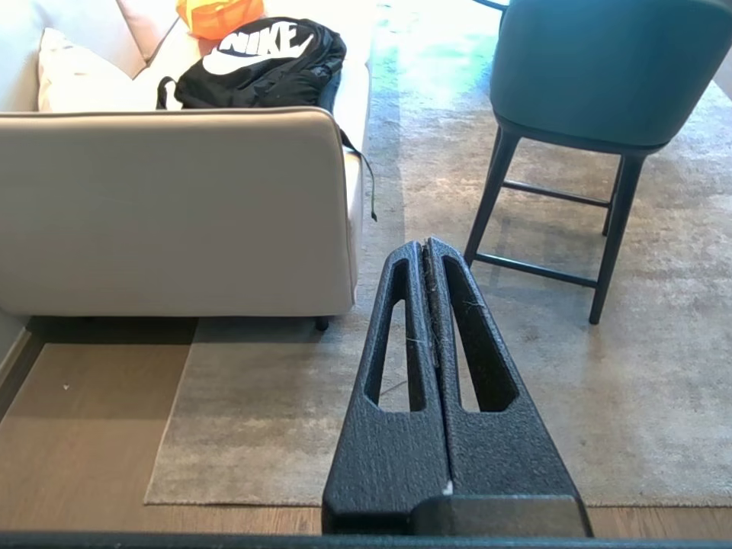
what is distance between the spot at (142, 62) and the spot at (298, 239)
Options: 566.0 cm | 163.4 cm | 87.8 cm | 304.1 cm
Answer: 87.8 cm
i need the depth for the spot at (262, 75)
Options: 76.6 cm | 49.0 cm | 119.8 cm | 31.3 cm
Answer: 119.8 cm
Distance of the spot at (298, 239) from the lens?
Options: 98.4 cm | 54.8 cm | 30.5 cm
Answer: 98.4 cm
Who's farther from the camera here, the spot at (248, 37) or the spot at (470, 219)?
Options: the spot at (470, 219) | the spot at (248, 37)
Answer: the spot at (470, 219)
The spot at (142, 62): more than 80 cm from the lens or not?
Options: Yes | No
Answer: Yes
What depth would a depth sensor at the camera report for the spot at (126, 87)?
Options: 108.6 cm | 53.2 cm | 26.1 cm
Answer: 108.6 cm
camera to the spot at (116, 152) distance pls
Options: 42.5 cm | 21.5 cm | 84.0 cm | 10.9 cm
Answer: 84.0 cm
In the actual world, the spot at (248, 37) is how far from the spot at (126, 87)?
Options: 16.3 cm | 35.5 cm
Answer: 35.5 cm
